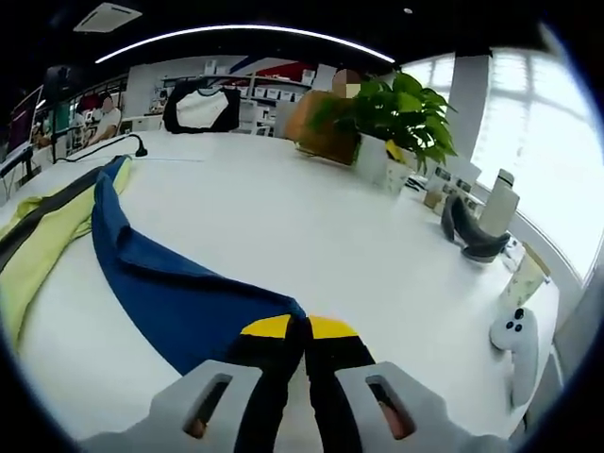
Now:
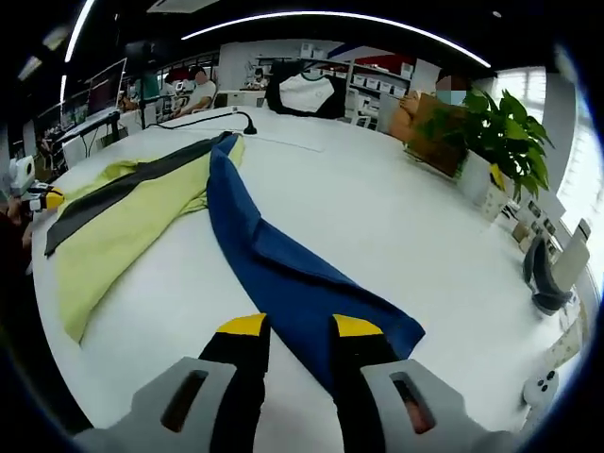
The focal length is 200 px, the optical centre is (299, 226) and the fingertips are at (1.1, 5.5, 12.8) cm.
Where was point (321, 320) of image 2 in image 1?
[186, 321]
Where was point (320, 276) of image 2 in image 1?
[179, 273]
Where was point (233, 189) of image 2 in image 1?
[105, 206]
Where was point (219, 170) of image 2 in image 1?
[100, 191]
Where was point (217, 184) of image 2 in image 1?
[98, 205]
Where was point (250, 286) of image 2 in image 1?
[122, 295]
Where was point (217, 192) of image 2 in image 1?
[97, 213]
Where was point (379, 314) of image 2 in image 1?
[266, 306]
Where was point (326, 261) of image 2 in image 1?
[187, 259]
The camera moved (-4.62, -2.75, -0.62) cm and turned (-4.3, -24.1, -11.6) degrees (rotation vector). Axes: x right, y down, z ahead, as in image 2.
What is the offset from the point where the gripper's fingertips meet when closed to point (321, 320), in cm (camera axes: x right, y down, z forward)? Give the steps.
Same point in image 1: (186, 321)
Lens distortion: too large to triangulate
Depth ~ 13.2 cm
Right of the camera ~ 1.6 cm
Down from the camera ~ 6.8 cm
Offset = (right, down, depth) - fingertips = (1.6, 6.8, 13.2) - (1.1, 5.5, 12.8) = (0.5, 1.3, 0.4) cm
Would closing now pinch that exact spot? maybe
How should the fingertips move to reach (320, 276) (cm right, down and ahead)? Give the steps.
Same point in image 1: (179, 273)
Lens distortion: too large to triangulate
Depth ~ 15.6 cm
Right of the camera = (x - centre x) * depth / focal length = (320 - 299) * 15.6 / 200 = 1.6 cm
Down from the camera = (y - centre y) * depth / focal length = (276 - 226) * 15.6 / 200 = 3.9 cm
Offset = (right, down, depth) - fingertips = (1.6, 3.9, 15.6) - (1.1, 5.5, 12.8) = (0.5, -1.6, 2.8) cm
Would closing now pinch that exact spot? no
